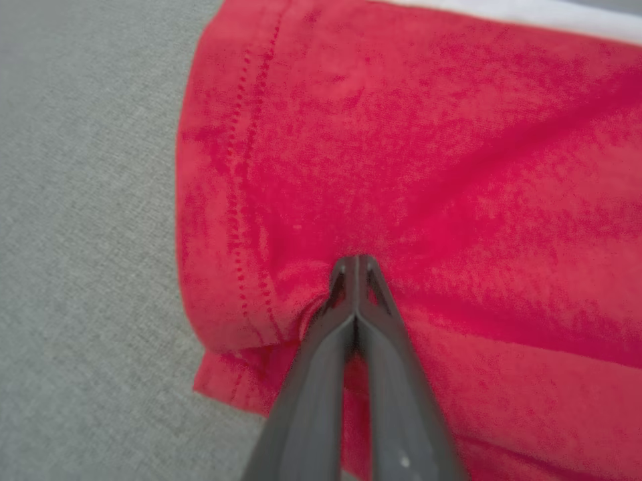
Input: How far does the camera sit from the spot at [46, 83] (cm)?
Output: 20.2 centimetres
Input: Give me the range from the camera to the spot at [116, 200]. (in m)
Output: 0.150 metres
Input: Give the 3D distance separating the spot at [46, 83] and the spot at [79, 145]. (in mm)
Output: 73 millimetres
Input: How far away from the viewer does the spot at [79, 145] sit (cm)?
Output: 17.0 centimetres
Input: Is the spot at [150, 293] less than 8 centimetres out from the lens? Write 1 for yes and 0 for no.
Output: 0
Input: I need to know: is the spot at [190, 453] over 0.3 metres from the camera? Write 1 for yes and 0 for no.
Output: 0
